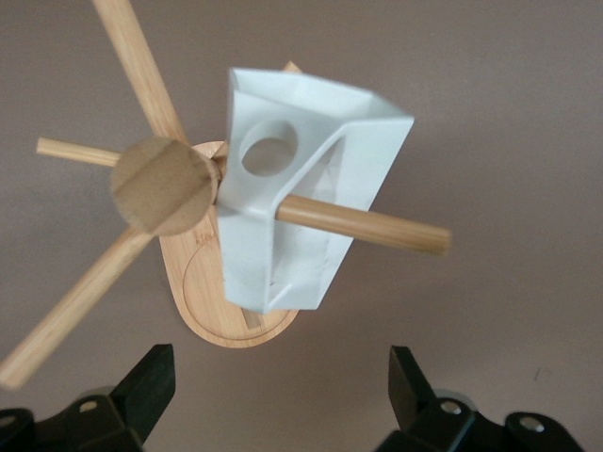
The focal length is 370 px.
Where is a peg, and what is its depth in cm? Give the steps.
Location: (377, 227)
Endpoints: (279, 207), (450, 244)
Apparent size = sqrt((450 - 279)**2 + (244 - 207)**2) = 175 px
True size ~ 5.4 cm
Distance = focal length * true size / apparent size = 370 * 5.4 / 175 = 11.4 cm
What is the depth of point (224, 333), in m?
0.392
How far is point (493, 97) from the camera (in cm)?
42.0
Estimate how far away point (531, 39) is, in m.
0.418
